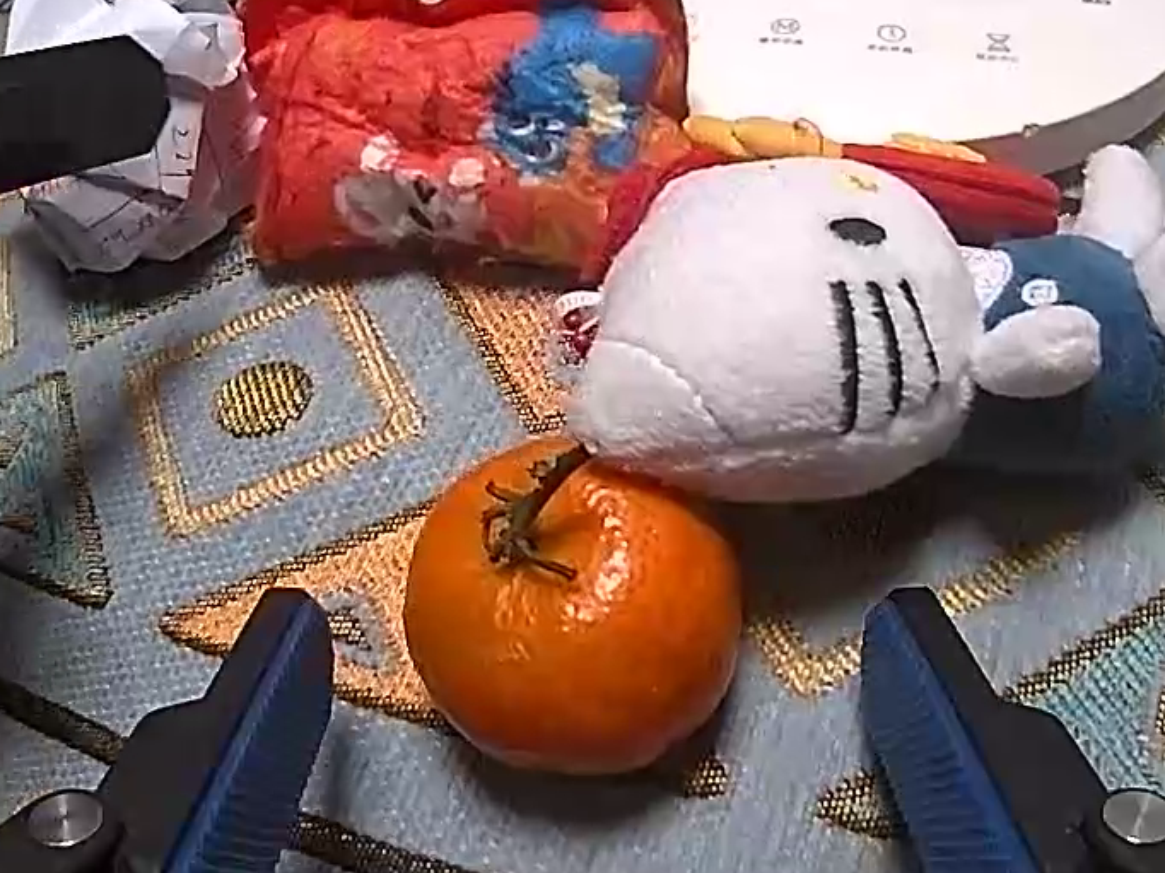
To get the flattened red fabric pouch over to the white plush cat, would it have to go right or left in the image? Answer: right
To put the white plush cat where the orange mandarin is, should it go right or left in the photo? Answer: left
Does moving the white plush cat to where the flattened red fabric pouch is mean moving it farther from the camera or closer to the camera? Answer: farther
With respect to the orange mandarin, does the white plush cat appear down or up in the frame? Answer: up
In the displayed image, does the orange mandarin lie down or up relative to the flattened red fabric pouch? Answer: down
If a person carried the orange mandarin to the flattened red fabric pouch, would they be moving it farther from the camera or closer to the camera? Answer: farther
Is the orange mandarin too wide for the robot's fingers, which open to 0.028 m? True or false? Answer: true
